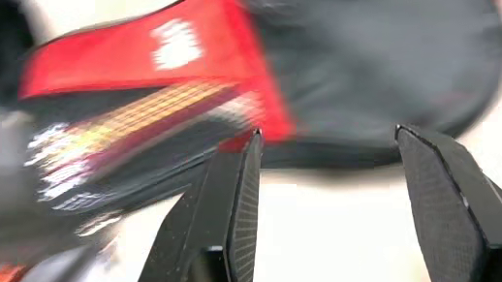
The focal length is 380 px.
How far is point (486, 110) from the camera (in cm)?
20.5
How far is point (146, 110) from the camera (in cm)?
20.3
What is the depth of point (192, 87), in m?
0.209
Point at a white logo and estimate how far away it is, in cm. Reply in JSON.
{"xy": [178, 48], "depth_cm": 22.0}
